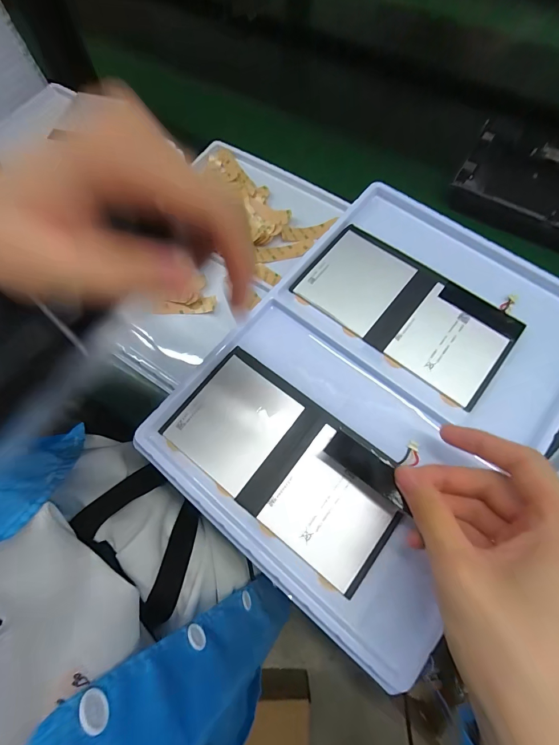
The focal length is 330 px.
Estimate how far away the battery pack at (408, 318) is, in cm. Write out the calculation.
Edges: (321, 254), (496, 372)
Physical span ≈ 17.9 cm
Apparent span = √((496 − 321)² + (372 − 254)²) = 211 px
Depth = focal length × physical span ÷ apparent span = 330 × 17.9 ÷ 211 = 28.0 cm
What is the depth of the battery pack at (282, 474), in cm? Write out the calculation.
Edges: (198, 388), (380, 547)
Physical span ≈ 17.7 cm
Apparent span = √((380 − 198)² + (547 − 388)²) = 242 px
Depth = focal length × physical span ÷ apparent span = 330 × 17.7 ÷ 242 = 24.1 cm
